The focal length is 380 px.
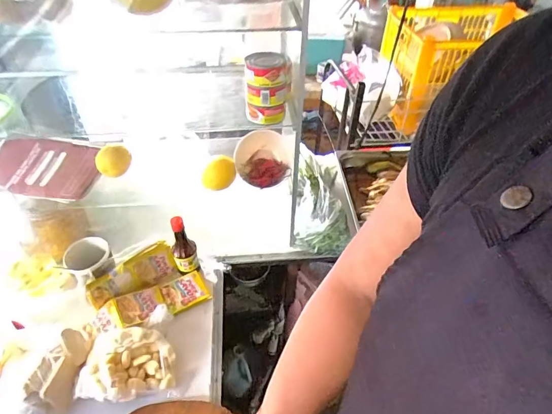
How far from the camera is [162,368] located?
635mm

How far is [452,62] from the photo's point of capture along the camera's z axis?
40.54 inches

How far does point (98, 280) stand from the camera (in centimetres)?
69.7

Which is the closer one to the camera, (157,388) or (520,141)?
(520,141)

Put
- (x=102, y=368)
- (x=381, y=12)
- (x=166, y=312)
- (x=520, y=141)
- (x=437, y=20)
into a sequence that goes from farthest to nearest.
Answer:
(x=381, y=12) → (x=437, y=20) → (x=166, y=312) → (x=102, y=368) → (x=520, y=141)

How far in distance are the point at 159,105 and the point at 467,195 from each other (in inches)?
31.32

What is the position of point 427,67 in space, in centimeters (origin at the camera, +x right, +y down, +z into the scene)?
(40.8, -37.4, 102.8)

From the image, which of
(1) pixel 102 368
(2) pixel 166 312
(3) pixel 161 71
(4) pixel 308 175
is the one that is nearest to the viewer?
(1) pixel 102 368

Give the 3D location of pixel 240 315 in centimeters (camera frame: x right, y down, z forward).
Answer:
(-9.8, 29.8, 105.3)

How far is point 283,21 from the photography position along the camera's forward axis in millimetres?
834

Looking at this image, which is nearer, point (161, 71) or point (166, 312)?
point (166, 312)

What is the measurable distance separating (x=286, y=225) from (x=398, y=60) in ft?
2.084

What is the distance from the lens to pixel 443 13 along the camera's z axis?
1.212 m

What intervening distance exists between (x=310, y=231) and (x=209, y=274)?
0.228 metres

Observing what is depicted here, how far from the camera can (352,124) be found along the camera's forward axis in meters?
1.061

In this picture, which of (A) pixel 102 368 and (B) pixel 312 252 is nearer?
(A) pixel 102 368

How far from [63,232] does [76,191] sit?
95 millimetres

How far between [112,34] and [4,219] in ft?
3.923

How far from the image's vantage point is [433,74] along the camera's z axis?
1045mm

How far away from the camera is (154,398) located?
619 mm

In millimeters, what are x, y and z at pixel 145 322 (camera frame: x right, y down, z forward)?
(-233, 206, 683)

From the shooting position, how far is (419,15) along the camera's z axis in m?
1.165

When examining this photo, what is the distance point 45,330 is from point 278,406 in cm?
43.5
